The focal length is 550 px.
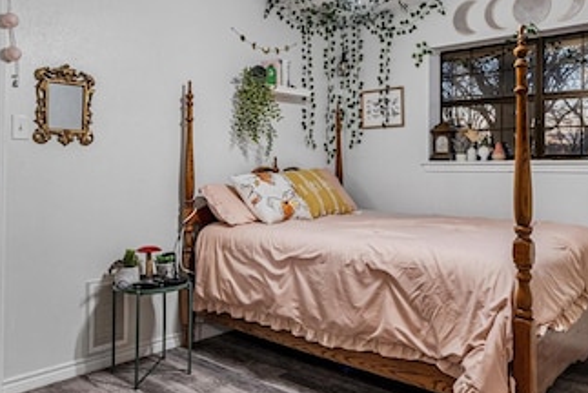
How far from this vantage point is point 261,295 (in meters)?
3.12

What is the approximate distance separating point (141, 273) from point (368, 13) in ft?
9.03

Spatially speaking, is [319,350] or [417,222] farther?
[417,222]

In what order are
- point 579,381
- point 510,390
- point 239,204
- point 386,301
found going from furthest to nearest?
1. point 239,204
2. point 579,381
3. point 386,301
4. point 510,390

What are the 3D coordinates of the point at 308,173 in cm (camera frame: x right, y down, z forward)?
(12, -18, 416)

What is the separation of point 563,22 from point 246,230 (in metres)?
2.50

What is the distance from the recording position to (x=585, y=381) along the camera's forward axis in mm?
3064

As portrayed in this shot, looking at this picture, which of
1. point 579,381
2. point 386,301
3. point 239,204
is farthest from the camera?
point 239,204

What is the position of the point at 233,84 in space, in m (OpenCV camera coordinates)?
(-0.43, -0.82, 3.97)

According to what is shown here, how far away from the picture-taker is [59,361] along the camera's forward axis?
3160 mm

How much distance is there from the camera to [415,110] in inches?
171

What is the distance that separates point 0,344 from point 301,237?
1620 millimetres

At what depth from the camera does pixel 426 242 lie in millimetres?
2572

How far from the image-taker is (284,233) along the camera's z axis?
3.11m

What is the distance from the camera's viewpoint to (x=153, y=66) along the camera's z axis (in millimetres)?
3474

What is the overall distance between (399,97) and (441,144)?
1.70 feet

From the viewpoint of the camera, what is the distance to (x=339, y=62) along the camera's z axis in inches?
186

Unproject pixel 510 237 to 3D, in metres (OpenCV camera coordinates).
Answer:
(1.10, 0.20, 2.78)

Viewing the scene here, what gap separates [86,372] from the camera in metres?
3.27

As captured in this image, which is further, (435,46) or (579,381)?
(435,46)

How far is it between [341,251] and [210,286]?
1.05 meters

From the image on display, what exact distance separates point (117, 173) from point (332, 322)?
158 centimetres

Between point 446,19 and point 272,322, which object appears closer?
point 272,322
